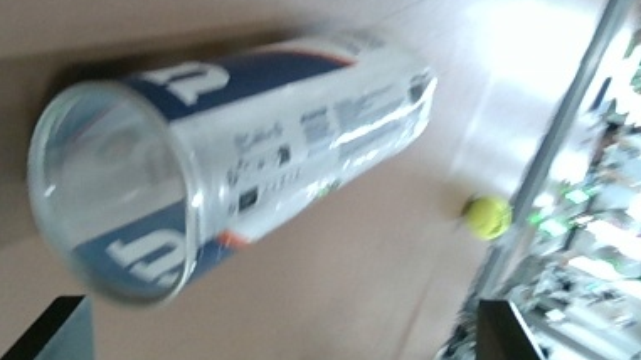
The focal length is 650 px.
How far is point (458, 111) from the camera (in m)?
0.742
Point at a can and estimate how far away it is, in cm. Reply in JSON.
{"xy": [160, 170], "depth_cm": 22.3}
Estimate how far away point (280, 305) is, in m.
0.500
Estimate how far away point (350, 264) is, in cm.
61.8
